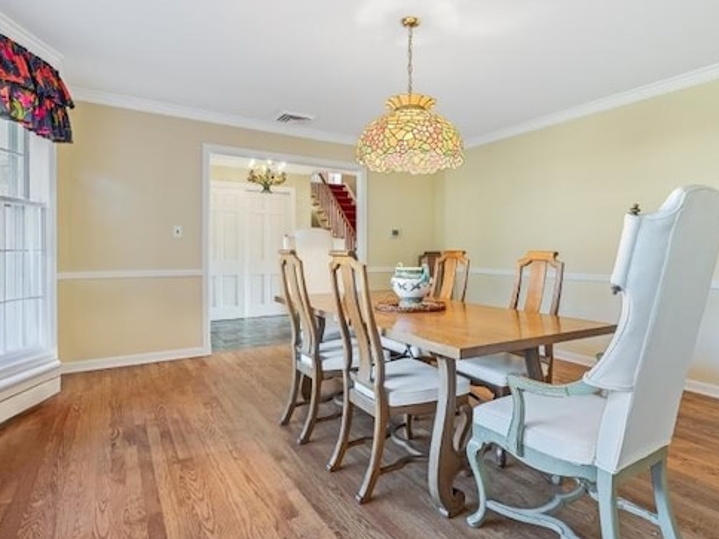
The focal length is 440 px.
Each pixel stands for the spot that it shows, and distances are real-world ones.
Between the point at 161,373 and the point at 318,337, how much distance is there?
2.13m

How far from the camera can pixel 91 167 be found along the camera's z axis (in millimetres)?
4089

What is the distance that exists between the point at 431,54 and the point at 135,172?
2915mm

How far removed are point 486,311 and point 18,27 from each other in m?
3.35

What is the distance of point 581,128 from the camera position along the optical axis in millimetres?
4040

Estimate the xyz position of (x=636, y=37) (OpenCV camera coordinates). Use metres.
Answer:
(1.77, -1.48, 2.65)

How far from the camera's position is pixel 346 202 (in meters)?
7.44

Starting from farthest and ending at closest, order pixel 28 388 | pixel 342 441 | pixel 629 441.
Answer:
pixel 28 388 → pixel 342 441 → pixel 629 441

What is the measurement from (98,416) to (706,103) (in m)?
4.81

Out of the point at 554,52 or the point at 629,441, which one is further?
the point at 554,52

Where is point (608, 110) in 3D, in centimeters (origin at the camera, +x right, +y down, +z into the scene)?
(226, -144, 380)

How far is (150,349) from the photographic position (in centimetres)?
440

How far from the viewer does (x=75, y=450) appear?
253 centimetres

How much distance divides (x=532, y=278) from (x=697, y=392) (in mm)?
1812

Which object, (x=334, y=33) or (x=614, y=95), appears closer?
(x=334, y=33)

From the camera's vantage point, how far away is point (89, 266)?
13.5 feet

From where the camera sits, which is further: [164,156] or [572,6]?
[164,156]

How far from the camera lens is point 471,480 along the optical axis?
6.88 feet

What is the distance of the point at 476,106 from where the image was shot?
408 cm

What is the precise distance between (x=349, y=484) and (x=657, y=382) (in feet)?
4.55

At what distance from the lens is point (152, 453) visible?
2.46 m

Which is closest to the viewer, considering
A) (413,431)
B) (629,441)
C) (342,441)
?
(629,441)

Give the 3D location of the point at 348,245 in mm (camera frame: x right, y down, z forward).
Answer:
(-149, -377, 6946)
